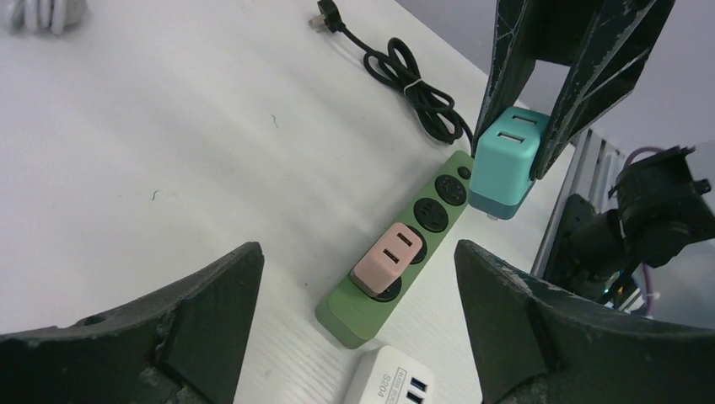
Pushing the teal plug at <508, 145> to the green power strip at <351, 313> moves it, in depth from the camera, farther
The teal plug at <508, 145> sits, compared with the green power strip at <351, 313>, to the right in the photo.
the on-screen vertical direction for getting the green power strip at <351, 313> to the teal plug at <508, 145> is up
